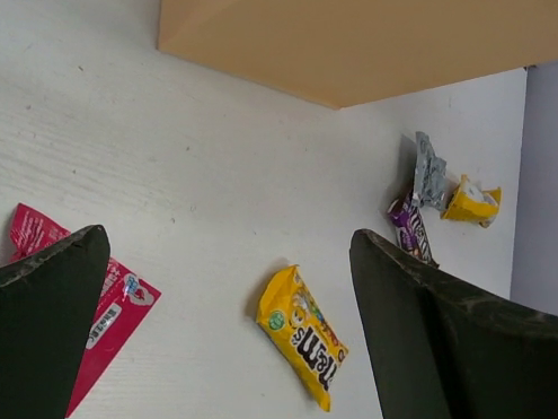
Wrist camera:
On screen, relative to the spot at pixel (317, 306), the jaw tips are higher.
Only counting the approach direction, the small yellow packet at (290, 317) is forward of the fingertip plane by 3 inches.
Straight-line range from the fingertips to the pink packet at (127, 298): 6 inches.
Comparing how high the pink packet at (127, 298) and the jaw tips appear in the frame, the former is lower.
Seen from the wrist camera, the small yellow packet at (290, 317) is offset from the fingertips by 2 inches right.
